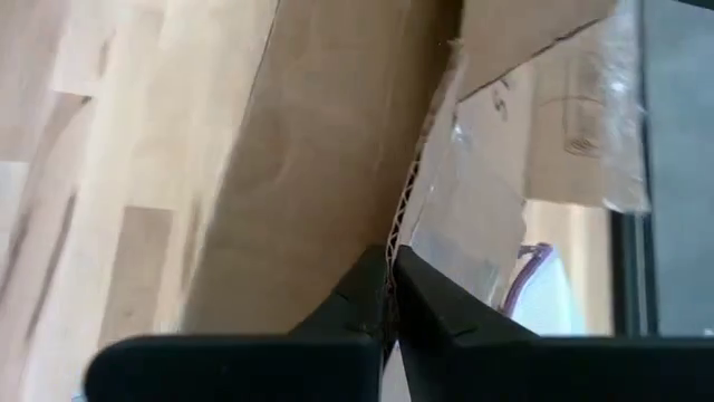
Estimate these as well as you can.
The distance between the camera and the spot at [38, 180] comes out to 0.335m.
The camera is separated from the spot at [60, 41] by 0.355m.
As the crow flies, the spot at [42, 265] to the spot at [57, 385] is 0.106m.
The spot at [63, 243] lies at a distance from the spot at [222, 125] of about 0.181m.
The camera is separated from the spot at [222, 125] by 0.371m.
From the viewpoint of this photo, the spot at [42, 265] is 0.326m away.
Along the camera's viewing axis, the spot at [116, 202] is 0.344m out.
